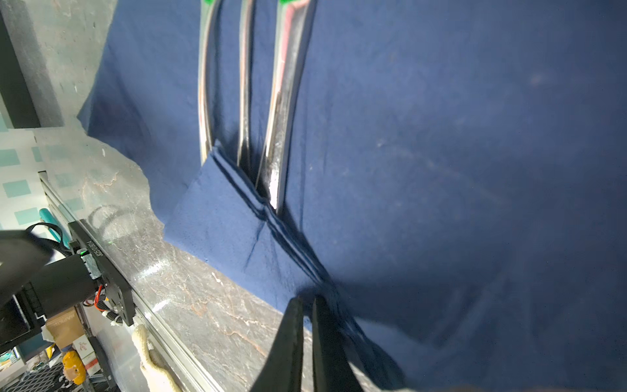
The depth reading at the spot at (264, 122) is 8 cm.
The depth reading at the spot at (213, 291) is 15 cm.
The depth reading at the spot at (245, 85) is 8 cm.
